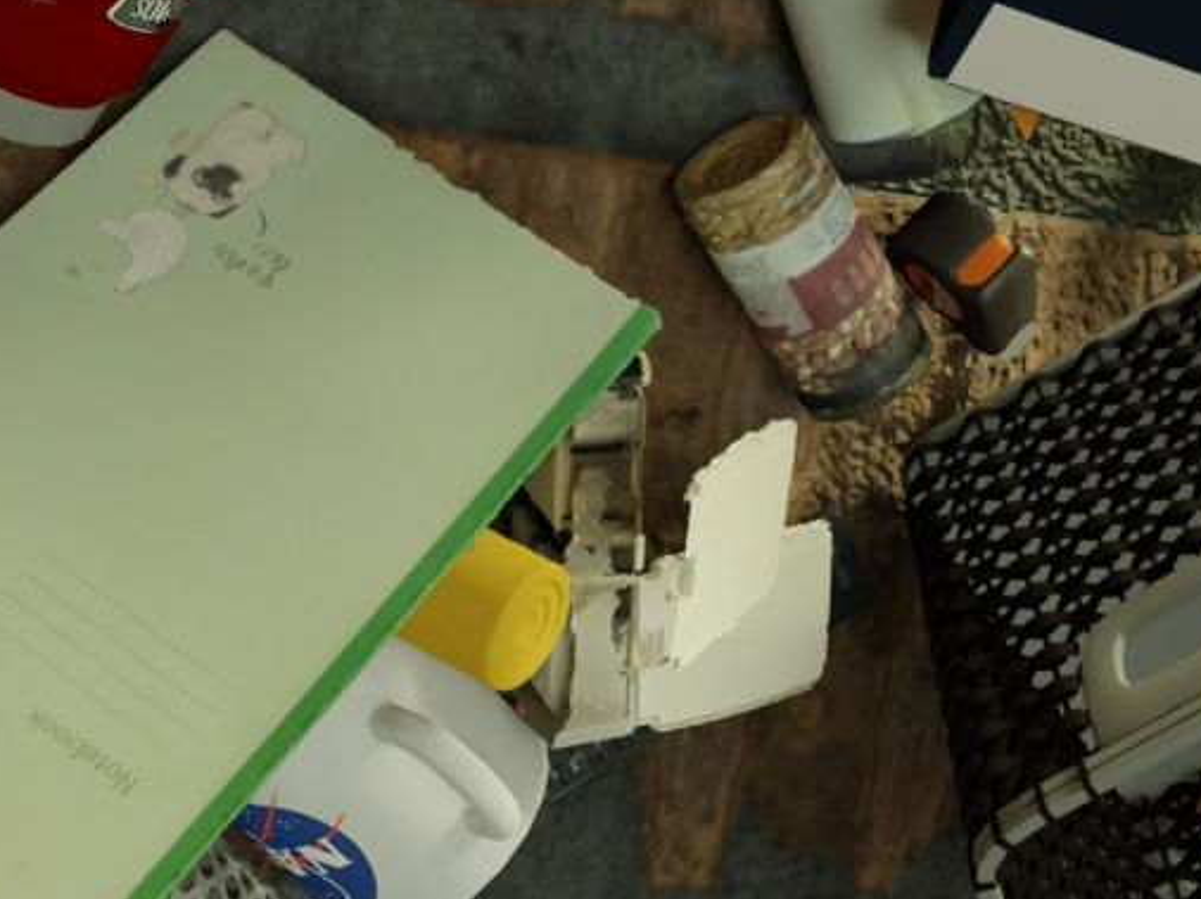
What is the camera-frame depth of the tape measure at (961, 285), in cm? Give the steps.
Opposite edges: (910, 214), (1034, 335)
Actual span parallel to the image plane ≈ 6.7 cm
Span in the image = √((1034 - 910)² + (335 - 214)²) = 173 px
Focal length ≈ 2180 px
Distance from the camera = focal length × actual span / span in the image = 2180 × 6.7 / 173 = 84.4 cm
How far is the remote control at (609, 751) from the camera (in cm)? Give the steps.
Opposite edges: (548, 756), (865, 567)
Actual span parallel to the image plane ≈ 14.2 cm
Span in the image = √((865 - 548)² + (756 - 567)²) = 369 px
Distance from the camera = focal length × actual span / span in the image = 2180 × 14.2 / 369 = 83.9 cm
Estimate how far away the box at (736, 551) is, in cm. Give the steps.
Opposite edges: (644, 353), (642, 731)
Actual span parallel to the image plane ≈ 12.7 cm
Span in the image = √((644 - 642)² + (731 - 353)²) = 378 px
Distance from the camera = focal length × actual span / span in the image = 2180 × 12.7 / 378 = 73.2 cm
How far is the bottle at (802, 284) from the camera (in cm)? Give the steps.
Opposite edges: (724, 130), (884, 404)
Actual span parallel to the image plane ≈ 11.7 cm
Span in the image = √((884 - 724)² + (404 - 130)²) = 317 px
Distance from the camera = focal length × actual span / span in the image = 2180 × 11.7 / 317 = 80.5 cm
